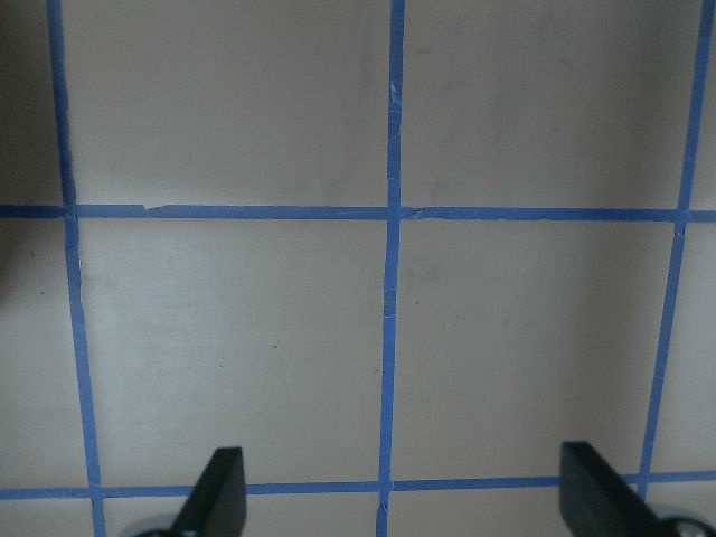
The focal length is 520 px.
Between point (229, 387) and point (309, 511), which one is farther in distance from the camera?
point (309, 511)

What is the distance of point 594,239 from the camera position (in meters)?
0.44

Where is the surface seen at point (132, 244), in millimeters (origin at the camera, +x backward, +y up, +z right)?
(-420, 19, -184)

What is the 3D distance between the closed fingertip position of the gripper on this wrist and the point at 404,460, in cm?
33.8

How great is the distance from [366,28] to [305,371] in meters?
0.28

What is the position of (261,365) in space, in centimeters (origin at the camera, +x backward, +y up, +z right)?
(-44.8, -8.3, -8.5)

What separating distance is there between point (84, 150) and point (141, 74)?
0.242ft

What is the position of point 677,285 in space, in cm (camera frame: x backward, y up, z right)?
(-45.7, -1.5, 27.9)

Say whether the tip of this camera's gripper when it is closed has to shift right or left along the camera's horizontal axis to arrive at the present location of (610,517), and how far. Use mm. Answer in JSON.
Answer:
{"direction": "right", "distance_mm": 44}

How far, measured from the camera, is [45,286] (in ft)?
1.38

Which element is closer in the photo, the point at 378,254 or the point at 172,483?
the point at 378,254

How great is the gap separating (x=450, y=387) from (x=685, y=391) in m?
0.22

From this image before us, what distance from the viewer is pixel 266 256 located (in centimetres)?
42.9

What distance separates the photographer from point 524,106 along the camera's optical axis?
1.369ft

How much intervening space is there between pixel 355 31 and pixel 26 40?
0.803ft

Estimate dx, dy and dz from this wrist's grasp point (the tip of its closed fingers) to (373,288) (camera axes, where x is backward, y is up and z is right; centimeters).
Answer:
(-28.1, 4.1, -0.1)

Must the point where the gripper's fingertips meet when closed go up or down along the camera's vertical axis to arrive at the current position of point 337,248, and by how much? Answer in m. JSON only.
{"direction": "up", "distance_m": 0.074}

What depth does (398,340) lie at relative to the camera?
0.45 metres

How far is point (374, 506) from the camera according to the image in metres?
0.48

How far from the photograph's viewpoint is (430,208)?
43.0 cm

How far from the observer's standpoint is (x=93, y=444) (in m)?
0.45

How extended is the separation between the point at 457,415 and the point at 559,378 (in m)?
0.10

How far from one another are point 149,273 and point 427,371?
0.25 meters

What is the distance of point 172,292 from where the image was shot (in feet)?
1.41
